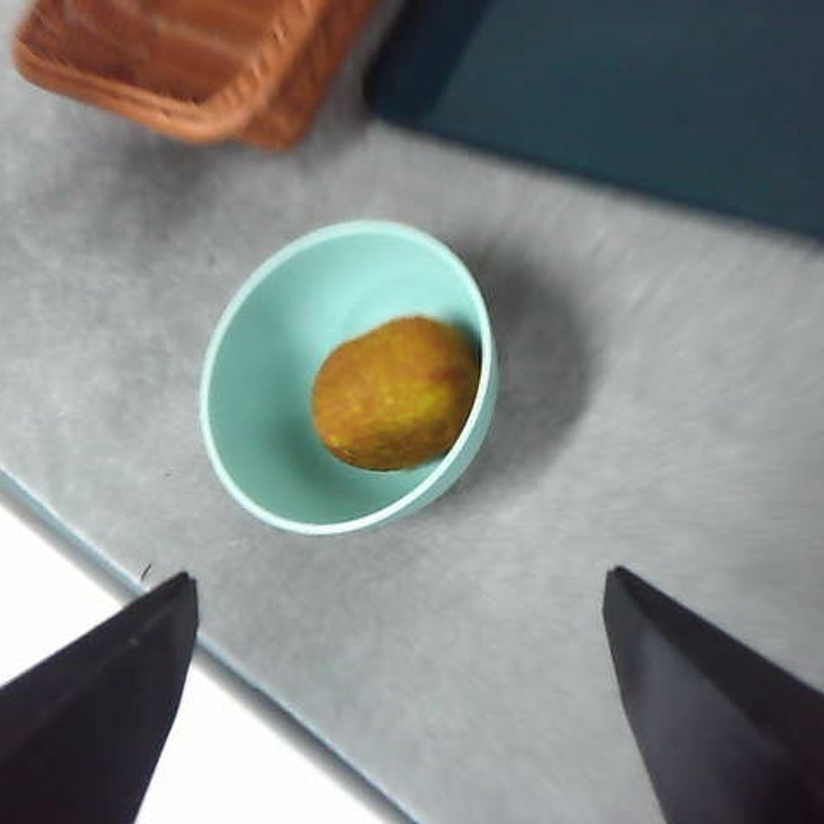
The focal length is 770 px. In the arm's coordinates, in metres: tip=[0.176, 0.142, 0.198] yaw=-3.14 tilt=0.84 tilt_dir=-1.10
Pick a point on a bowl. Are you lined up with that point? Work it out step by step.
Bowl: pixel (263, 395)
Going straight down, the gripper lands at: (623, 656)
Error right in the picture ~ -0.134 m
Error up in the picture ~ 0.106 m
Picture right, in the arm's axes = (cos(yaw), sin(yaw)) = (cos(-3.14), sin(-3.14)) = (-1.000, -0.002)
Picture up, in the arm's axes = (-sin(yaw), cos(yaw)) = (0.002, -1.000)
Move = error right * picture right + error up * picture up = -0.134 * (-1.000, -0.002) + 0.106 * (0.002, -1.000) = (0.134, -0.106) m
Target = tip + move = (0.176, 0.142) + (0.134, -0.106) = (0.310, 0.036) m
Distance to move = sqrt(0.134**2 + (-0.106)**2) = 0.171 m
Lined up (within 0.02 m)? 0.171 >= 0.02, so no
